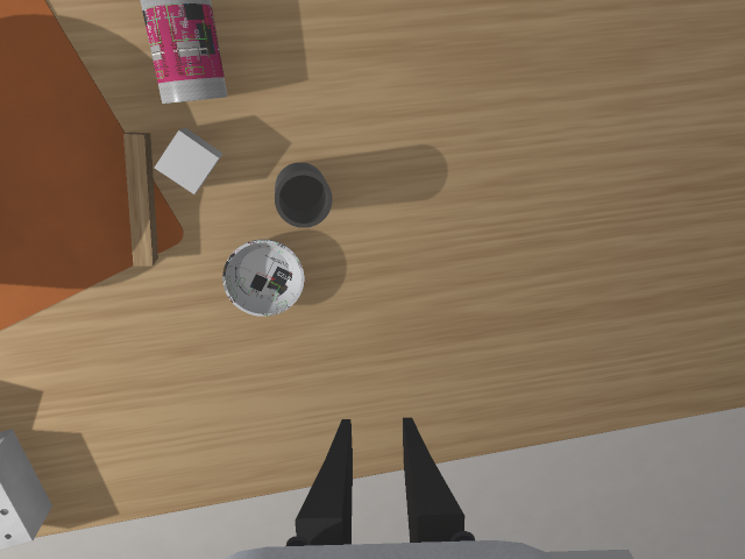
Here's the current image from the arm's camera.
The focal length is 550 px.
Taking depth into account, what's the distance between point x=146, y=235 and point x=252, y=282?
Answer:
10.3cm
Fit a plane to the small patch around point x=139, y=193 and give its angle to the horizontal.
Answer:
0°
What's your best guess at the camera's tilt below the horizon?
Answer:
70°
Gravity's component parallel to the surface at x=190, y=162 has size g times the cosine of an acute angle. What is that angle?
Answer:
90°
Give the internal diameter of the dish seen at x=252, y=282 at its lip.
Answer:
6.8cm
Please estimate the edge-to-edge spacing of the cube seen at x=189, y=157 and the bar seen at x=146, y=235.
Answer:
0.8cm
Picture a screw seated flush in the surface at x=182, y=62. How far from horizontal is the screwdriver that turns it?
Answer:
88°
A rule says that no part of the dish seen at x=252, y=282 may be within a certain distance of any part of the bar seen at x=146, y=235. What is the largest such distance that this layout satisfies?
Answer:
5.9cm
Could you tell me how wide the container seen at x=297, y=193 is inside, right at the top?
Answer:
3.9cm
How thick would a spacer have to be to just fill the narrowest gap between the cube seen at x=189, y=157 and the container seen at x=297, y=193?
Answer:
5.0cm
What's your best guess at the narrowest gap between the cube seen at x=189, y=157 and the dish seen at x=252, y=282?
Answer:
5.9cm
